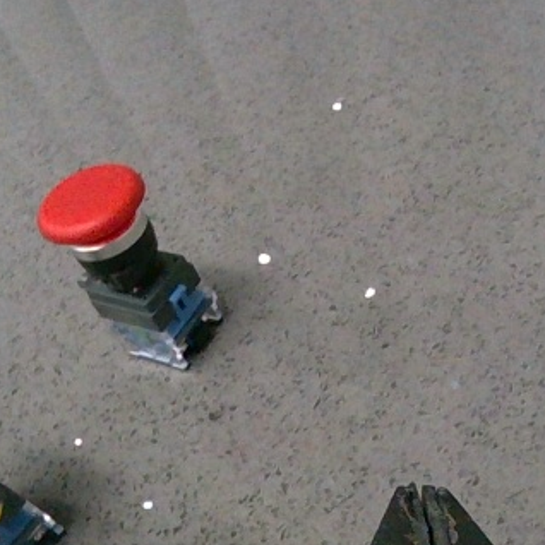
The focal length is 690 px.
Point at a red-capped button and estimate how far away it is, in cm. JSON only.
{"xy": [91, 208], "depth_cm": 22.2}
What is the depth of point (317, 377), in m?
0.247
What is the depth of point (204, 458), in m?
0.236
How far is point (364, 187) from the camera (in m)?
0.306
